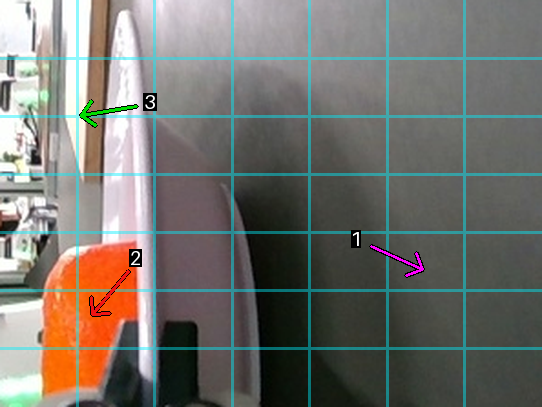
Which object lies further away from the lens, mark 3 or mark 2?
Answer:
mark 3
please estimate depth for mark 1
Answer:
5.4 inches
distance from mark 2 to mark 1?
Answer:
3.8 inches
